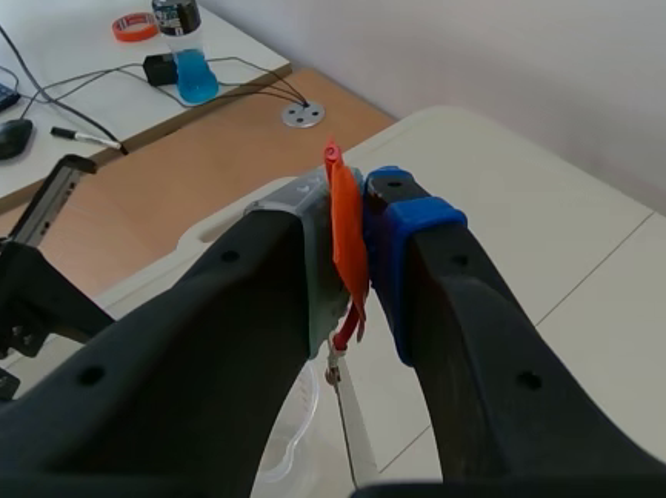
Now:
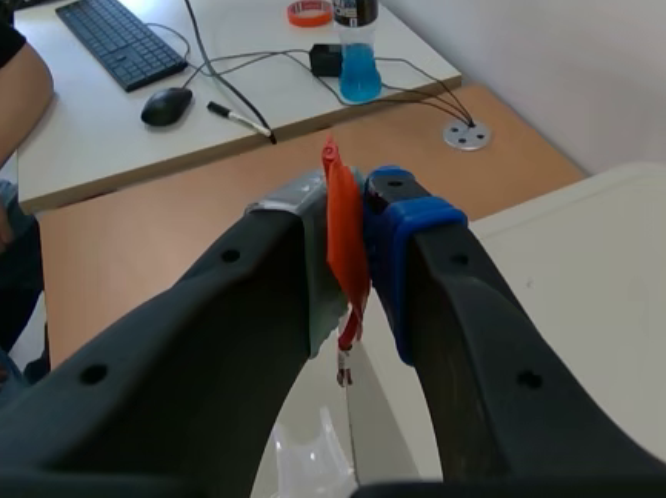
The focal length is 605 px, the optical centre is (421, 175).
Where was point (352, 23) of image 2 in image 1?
[178, 32]
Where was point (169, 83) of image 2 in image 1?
[5, 117]
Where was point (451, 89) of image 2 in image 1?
[283, 77]
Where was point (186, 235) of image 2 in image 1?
[59, 252]
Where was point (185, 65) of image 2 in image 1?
[17, 97]
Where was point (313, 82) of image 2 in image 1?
[151, 91]
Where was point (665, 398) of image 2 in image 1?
hidden
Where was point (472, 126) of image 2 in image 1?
[307, 106]
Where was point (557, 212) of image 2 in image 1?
[367, 156]
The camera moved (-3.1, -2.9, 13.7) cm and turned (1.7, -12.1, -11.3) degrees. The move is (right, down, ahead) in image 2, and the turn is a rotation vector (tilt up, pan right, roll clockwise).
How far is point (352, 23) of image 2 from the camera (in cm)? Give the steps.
In image 1: (178, 32)
Lens distortion: small
With the camera's turn undone = (178, 32) rotated by (-1.7, 12.1, 11.3) degrees = (345, 28)
Disparity in x = 345 - 352 = -7 px, too small to triangulate
Depth by eye ≈ 89.9 cm
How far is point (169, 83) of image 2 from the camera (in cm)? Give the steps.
In image 1: (5, 117)
Lens distortion: too large to triangulate
Depth by eye ≈ 101.1 cm
